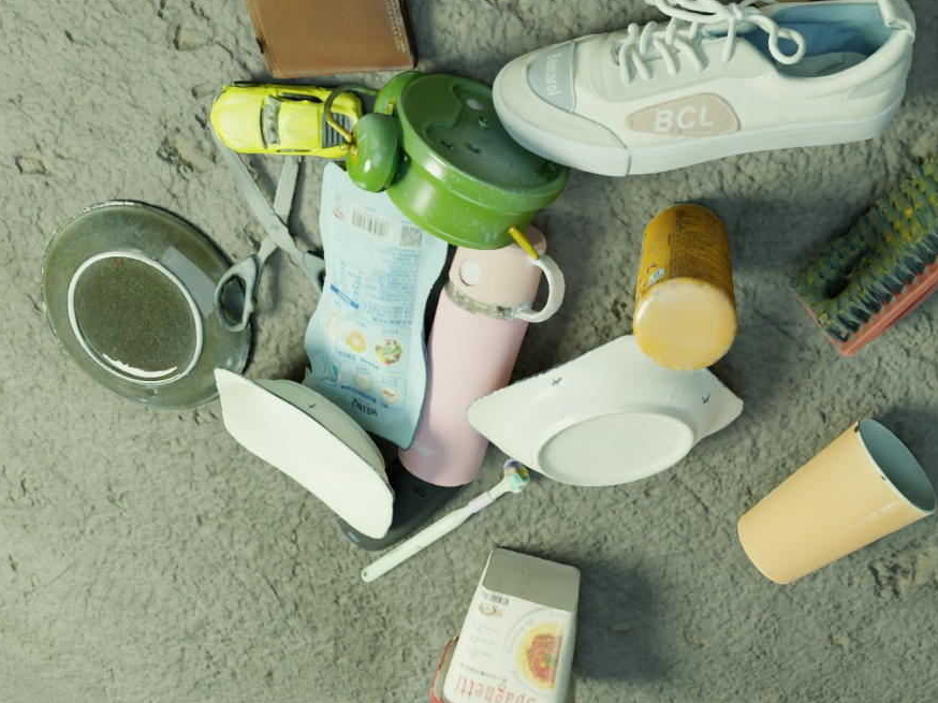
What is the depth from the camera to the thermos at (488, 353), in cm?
70.2
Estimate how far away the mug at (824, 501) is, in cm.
70.8
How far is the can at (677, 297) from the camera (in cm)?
61.0
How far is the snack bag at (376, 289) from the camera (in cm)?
69.8
